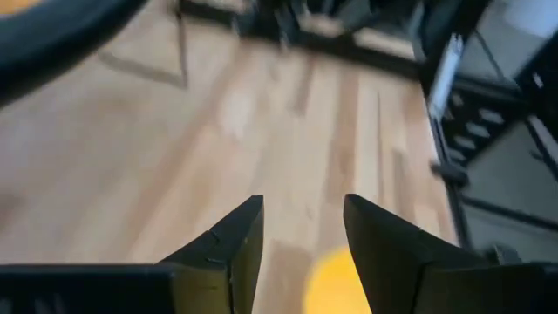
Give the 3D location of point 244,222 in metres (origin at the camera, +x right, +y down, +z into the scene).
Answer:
(-0.010, 0.018, 0.079)

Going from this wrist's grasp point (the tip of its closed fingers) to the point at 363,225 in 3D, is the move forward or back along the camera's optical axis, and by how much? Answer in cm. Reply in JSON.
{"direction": "back", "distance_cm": 2.2}

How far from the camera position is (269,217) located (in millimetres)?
346

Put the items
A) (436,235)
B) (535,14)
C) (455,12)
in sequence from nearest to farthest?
(436,235) → (455,12) → (535,14)

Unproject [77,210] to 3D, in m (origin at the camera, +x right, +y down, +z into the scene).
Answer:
(-0.225, 0.056, 0.309)

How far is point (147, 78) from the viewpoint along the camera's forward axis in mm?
480

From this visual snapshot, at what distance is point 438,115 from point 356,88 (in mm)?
171

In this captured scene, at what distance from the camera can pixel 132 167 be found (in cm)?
35.8

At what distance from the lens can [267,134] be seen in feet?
1.443

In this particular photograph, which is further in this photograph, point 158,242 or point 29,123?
point 29,123

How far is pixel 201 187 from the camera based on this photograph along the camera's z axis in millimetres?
357

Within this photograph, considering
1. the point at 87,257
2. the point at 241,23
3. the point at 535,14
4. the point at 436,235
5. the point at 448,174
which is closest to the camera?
the point at 87,257

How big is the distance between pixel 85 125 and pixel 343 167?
0.372m

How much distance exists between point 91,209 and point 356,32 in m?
0.552

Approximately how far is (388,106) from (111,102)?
0.487m

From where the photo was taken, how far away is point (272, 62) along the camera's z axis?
0.583 m

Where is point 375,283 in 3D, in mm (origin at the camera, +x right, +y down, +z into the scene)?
(27, 36, 81)

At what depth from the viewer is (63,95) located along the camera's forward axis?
1.373 feet

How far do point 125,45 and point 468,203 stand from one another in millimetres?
652

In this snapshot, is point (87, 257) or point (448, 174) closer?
point (87, 257)

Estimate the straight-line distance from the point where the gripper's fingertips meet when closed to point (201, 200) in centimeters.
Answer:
26.0

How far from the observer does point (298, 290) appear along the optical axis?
29.4 cm

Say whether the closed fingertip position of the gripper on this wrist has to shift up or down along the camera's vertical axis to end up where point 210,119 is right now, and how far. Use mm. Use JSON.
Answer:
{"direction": "up", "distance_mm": 83}

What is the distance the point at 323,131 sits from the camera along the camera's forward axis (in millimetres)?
470

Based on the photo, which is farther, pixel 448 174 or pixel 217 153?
pixel 448 174

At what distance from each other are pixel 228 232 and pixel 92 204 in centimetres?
31.6

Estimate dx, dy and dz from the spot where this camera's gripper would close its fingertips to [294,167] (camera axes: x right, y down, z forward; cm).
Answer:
(0.9, -0.8, 29.6)
